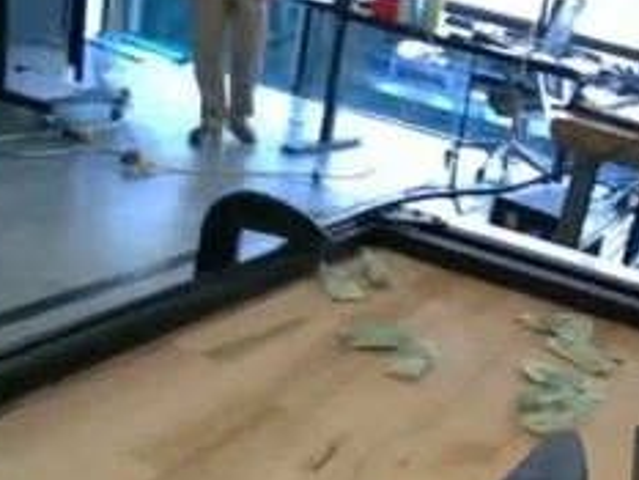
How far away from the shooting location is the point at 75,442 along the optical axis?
1.490 ft

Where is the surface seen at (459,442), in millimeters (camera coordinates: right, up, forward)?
(79, -116, 497)

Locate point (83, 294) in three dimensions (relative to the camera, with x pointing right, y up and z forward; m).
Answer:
(-0.685, -0.175, 2.924)

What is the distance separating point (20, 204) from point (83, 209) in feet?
0.693

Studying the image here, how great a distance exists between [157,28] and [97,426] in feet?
15.065

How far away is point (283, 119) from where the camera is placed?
454.1cm

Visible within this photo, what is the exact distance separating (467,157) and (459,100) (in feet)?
0.850

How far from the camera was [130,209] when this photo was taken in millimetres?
3788

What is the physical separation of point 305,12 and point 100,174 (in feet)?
3.919

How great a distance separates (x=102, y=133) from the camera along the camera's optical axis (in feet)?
14.665

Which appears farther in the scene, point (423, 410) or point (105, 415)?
point (423, 410)

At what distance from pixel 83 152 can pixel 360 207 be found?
3.783m

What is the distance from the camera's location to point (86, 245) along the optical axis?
10.875 ft

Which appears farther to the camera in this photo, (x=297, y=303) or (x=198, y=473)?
(x=297, y=303)

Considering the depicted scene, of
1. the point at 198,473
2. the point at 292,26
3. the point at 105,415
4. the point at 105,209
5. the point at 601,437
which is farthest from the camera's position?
the point at 292,26

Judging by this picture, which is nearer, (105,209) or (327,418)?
(327,418)

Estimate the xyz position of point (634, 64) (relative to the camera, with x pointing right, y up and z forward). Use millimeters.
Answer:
(1376, 781, 3773)

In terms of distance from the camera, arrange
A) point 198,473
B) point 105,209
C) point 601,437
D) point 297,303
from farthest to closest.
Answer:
point 105,209 > point 297,303 > point 601,437 > point 198,473

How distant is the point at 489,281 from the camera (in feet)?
2.575

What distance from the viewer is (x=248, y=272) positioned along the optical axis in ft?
2.191

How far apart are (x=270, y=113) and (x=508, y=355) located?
4013mm

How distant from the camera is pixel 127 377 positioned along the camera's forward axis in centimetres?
52.6

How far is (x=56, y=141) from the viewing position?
4.489 metres
